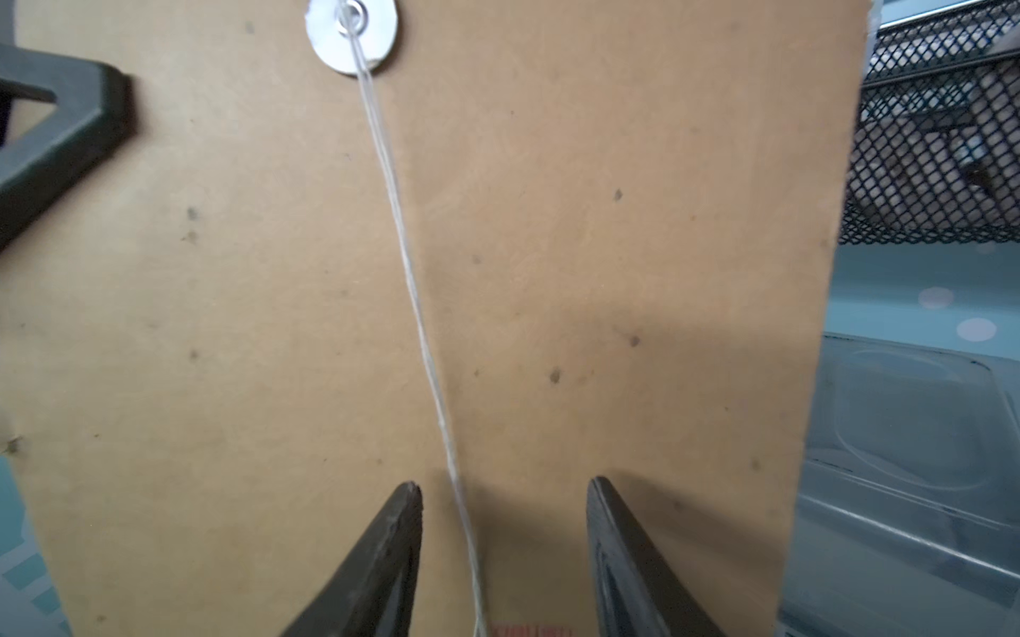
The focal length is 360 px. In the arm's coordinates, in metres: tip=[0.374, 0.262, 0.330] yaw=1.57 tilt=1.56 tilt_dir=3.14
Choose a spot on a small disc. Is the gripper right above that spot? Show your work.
Small disc: pixel (327, 38)
Going straight down, the gripper lands at: (535, 598)
Gap right in the picture ≈ -0.023 m
Gap up in the picture ≈ 0.063 m
Picture right, in the arm's axes = (cos(yaw), sin(yaw)) = (cos(1.57), sin(1.57)) = (0.001, 1.000)
Picture up, in the arm's axes = (-sin(yaw), cos(yaw)) = (-1.000, 0.001)
Move = gap right · picture right + gap up · picture up = -0.023 · (0.001, 1.000) + 0.063 · (-1.000, 0.001) = (-0.063, -0.023) m
New position = tip + move = (0.374, 0.262) + (-0.063, -0.023) = (0.311, 0.239) m
Length of the move = √((-0.063)² + (-0.023)²) = 0.067 m
Lined up (within 0.02 m)? 0.067 ≥ 0.02, so no
